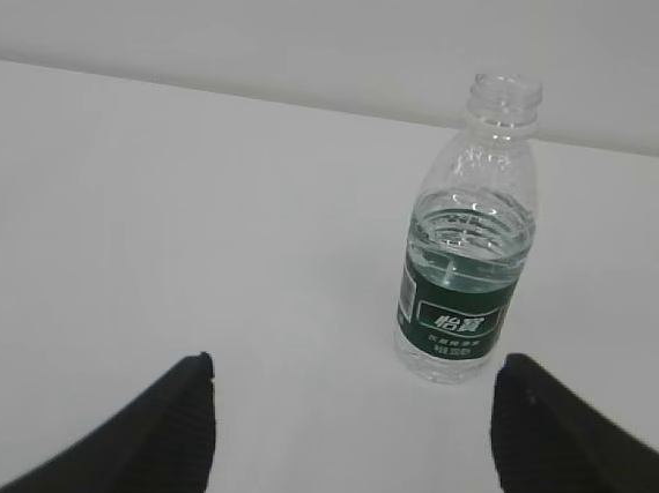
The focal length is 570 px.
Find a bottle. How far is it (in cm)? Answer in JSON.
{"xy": [467, 290], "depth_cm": 27.4}
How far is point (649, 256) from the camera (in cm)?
42.4
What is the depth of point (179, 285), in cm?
37.5
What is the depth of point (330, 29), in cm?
52.9
